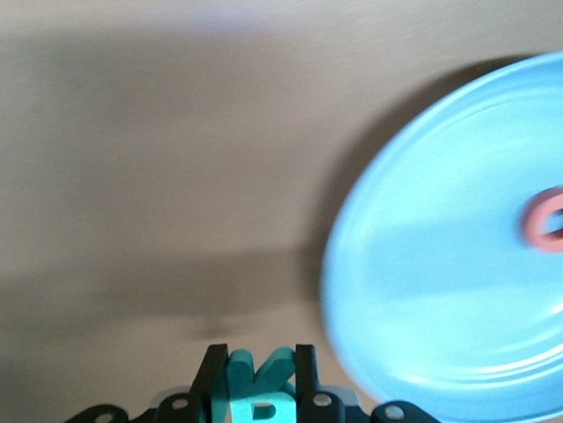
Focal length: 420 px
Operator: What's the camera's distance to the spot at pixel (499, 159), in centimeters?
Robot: 18.8 cm
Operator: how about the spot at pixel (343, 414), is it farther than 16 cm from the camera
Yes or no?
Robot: No
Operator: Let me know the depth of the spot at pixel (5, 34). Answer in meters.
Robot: 0.163 m
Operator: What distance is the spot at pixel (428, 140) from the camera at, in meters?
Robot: 0.181 m
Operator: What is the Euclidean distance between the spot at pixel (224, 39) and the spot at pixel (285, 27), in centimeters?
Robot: 2.5 cm
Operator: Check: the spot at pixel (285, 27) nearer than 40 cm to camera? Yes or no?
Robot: Yes
